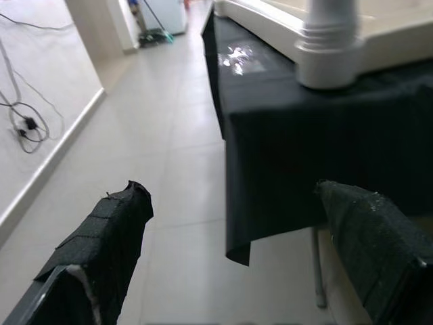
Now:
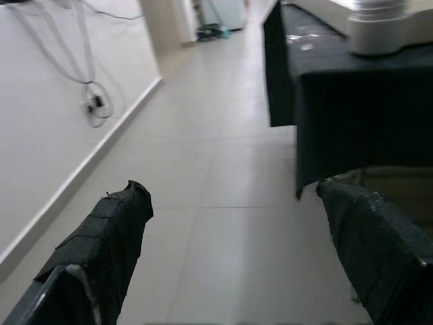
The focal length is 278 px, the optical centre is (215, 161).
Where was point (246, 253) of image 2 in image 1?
[210, 272]
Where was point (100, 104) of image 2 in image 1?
[32, 126]
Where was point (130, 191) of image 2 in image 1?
on the gripper
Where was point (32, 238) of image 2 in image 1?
out of view
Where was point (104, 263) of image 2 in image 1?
on the gripper
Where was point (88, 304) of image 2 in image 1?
on the gripper
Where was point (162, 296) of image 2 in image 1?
out of view
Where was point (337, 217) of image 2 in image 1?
on the gripper
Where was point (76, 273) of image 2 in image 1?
on the gripper
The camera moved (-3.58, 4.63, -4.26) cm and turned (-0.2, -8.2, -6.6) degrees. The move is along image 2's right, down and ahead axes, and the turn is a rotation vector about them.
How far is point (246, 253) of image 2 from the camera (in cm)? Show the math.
Same point in image 1: (210, 272)
Lens distortion: small
Without the rotation = (210, 272) rotated by (0.2, 8.2, 6.6) degrees = (237, 272)
Shift in y = 272 - 253 = 19 px
Pixels from centre = 272 - 161 = 111 px
Depth = (focal length · move down - pixels from centre · move ahead) / shift = (278 · 4.63 - 111 · (-4.26)) / 19 = (1287.14 - (-472.86)) / 19 = 1760 / 19 = 92.6 cm
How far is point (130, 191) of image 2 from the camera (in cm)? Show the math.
Same point in image 1: it moves with the camera, so can't triangulate
Estimated depth ≈ 9.7 cm
